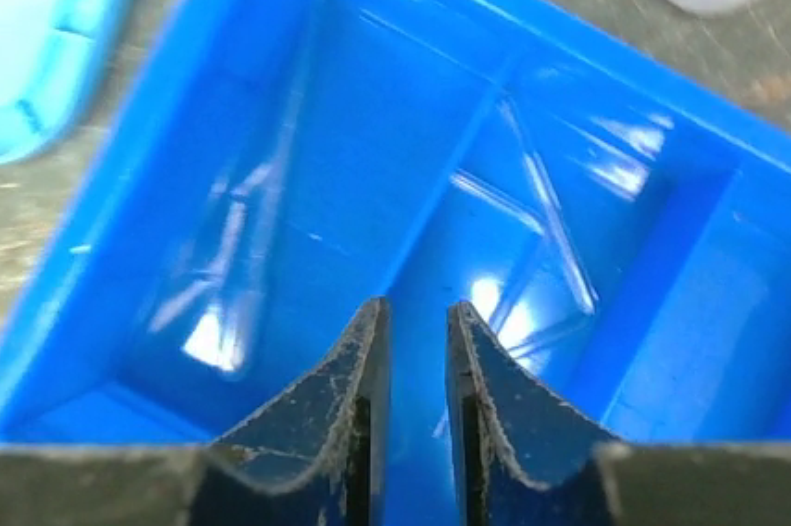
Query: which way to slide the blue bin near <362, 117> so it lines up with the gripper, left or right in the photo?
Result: right
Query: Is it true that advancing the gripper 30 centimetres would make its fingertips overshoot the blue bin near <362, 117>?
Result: yes
